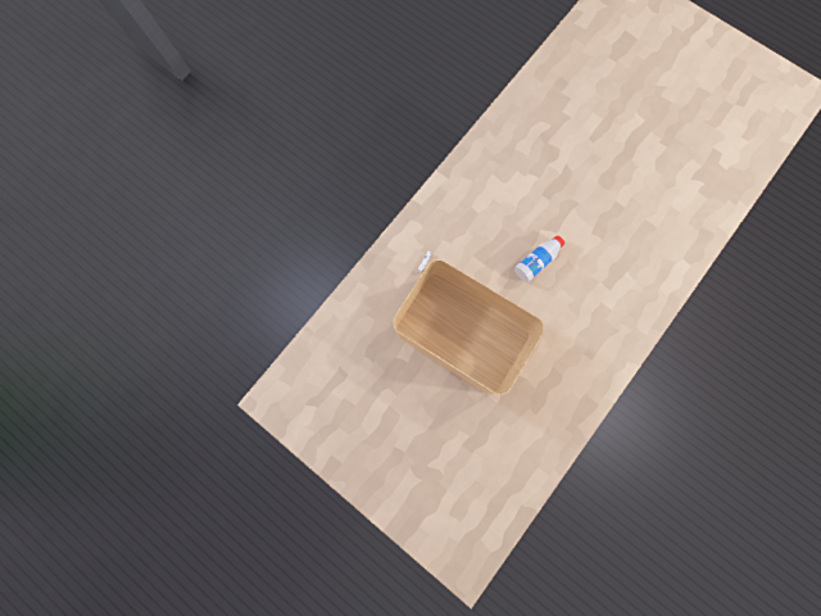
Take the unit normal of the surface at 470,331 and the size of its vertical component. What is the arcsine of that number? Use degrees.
90
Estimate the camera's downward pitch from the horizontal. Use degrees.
80
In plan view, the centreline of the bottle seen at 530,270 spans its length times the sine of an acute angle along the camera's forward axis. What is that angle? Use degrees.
41
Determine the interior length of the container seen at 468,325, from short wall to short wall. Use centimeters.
28
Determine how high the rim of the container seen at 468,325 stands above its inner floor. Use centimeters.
12
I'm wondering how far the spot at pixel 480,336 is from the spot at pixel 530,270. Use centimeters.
20
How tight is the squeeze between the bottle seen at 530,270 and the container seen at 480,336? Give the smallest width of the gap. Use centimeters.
9
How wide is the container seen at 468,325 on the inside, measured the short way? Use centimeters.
18
